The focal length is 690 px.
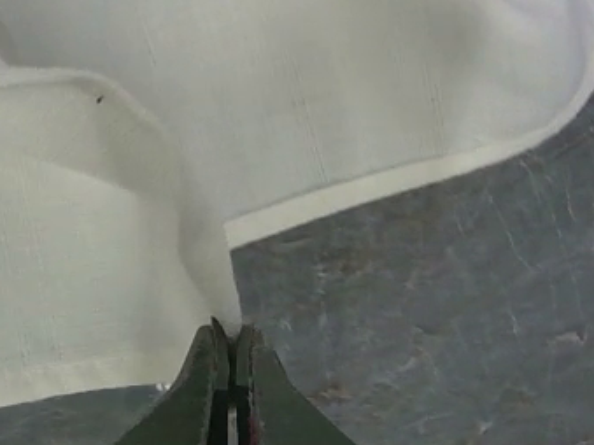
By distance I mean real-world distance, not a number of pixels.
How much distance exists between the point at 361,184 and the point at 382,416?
0.076 m

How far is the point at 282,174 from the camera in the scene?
199 mm

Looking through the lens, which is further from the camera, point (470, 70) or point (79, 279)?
point (470, 70)

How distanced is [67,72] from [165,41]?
3.3cm

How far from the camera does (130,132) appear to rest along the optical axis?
0.566 feet

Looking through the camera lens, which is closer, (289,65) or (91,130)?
(91,130)

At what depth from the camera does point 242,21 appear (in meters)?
0.189

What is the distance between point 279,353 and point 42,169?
8.9 centimetres

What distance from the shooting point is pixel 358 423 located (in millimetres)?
221

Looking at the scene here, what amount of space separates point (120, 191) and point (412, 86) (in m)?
0.091

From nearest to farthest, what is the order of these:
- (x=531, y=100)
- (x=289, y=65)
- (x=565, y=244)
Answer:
(x=289, y=65)
(x=531, y=100)
(x=565, y=244)

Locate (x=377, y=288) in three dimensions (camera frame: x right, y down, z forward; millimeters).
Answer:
(25, 21, 218)

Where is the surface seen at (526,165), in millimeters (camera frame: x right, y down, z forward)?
(75, -19, 232)

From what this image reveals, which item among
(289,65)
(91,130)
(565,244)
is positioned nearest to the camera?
(91,130)

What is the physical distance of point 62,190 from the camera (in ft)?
0.564

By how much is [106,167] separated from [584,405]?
0.187 m

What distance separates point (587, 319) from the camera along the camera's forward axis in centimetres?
24.7

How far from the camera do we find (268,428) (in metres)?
0.089

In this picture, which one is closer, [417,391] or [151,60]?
[151,60]

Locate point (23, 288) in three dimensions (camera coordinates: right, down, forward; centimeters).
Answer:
(-7.1, 1.7, 17.2)

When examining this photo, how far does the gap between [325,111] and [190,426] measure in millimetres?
127

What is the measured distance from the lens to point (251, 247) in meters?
0.203

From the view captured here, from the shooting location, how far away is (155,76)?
0.605ft
